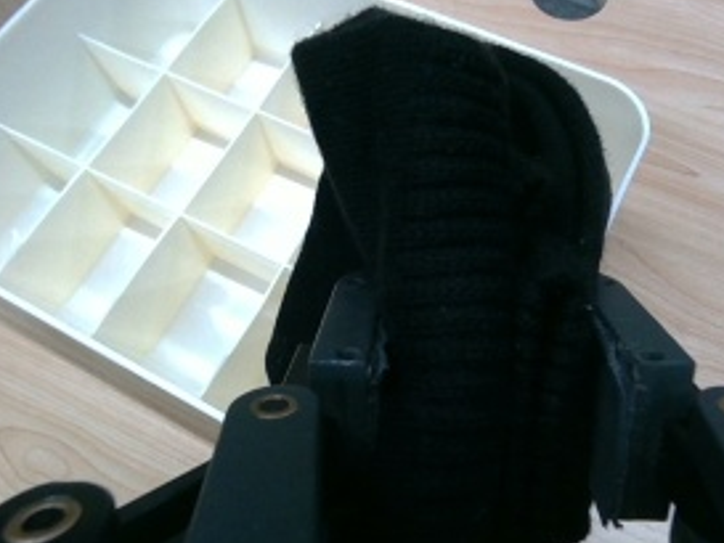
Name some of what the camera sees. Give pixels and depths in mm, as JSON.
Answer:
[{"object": "black cloth", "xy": [460, 223], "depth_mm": 74}, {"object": "tray", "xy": [104, 210], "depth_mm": 312}]

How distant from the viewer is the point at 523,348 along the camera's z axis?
0.076 metres

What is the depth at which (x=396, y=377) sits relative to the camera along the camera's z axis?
7.5 centimetres

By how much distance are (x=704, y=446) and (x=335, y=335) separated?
47mm

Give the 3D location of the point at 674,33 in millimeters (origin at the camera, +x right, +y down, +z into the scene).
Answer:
(192, -147, 335)

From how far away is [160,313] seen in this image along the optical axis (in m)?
0.292

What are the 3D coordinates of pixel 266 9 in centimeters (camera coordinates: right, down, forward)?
(-5.1, -14.2, 31.9)

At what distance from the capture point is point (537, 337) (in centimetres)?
7.6

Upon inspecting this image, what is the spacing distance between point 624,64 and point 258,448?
347 mm

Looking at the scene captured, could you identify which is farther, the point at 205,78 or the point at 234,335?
the point at 205,78

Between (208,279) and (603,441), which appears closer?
(603,441)

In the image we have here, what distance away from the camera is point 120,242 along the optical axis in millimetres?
326

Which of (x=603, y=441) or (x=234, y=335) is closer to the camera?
(x=603, y=441)

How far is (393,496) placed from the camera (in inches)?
2.87

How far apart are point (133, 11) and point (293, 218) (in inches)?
5.85

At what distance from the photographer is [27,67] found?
0.305m

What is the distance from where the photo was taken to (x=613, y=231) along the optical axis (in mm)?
292

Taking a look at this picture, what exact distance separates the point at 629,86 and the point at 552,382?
1.009 feet
